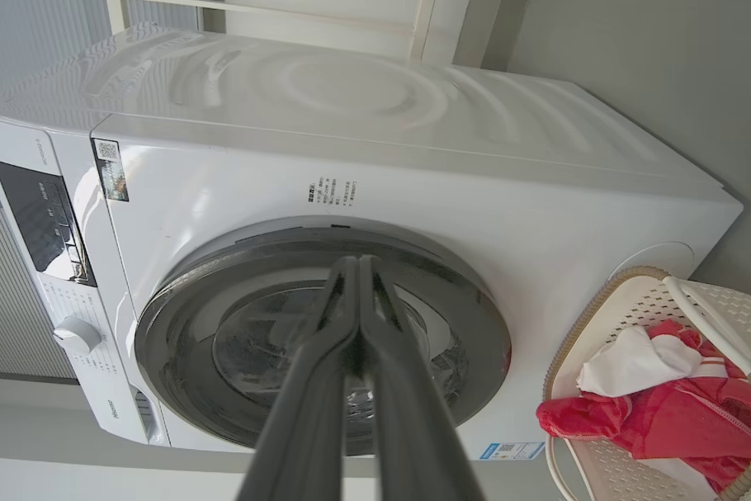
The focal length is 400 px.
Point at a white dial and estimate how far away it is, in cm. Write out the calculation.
Position in the image: (76, 335)
Edges: (62, 321), (91, 350)
Size in pixels = sqrt((91 - 62)**2 + (350 - 321)**2) = 41 px
True size ~ 5.4 cm
Depth = focal length * true size / size in pixels = 400 * 5.4 / 41 = 52.7 cm
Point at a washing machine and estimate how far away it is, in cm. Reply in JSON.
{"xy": [396, 155], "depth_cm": 42.4}
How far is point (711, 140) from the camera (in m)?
0.53
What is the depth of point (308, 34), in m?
1.23
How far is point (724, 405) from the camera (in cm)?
42.0
